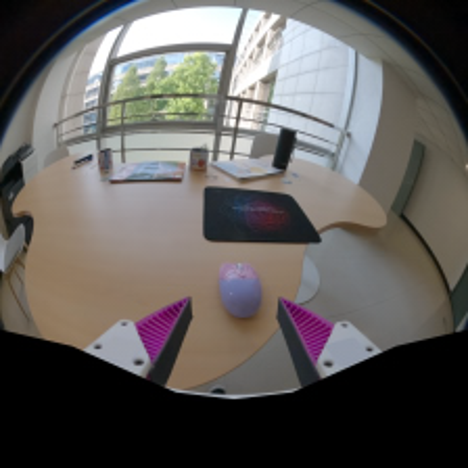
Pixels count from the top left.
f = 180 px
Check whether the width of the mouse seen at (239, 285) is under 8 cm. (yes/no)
Yes

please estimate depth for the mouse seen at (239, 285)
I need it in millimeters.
261 mm

